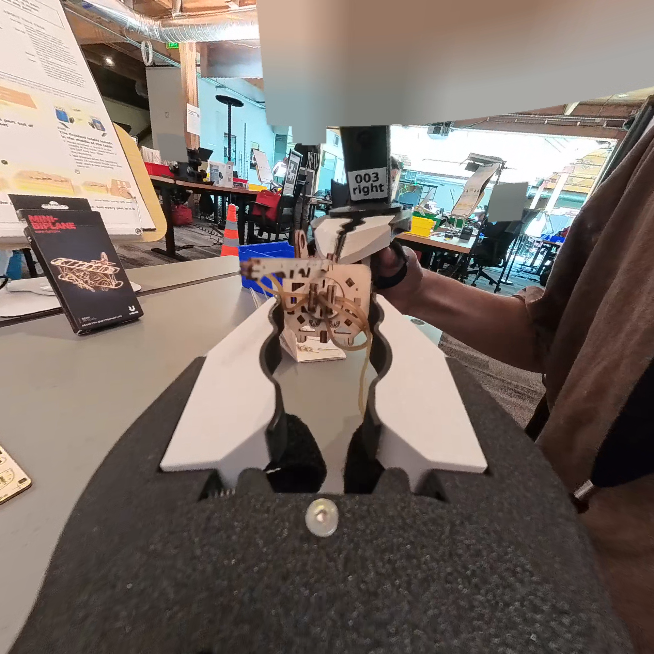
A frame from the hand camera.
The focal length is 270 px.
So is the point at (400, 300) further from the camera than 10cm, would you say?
Yes
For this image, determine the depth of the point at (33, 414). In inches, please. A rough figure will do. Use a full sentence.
Relative to the camera, the point at (33, 414) sits at a depth of 11in.
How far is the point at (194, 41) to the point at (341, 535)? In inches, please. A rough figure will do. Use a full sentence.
The point at (194, 41) and the point at (341, 535) are 244in apart.
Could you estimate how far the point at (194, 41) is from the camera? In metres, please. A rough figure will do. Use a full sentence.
The point at (194, 41) sits 4.08m from the camera.
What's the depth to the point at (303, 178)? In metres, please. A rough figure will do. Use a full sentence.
The z-distance from the camera to the point at (303, 178) is 3.23m.
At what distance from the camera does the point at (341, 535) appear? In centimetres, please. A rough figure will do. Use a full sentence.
From where the picture was taken, the point at (341, 535) is about 5cm away.
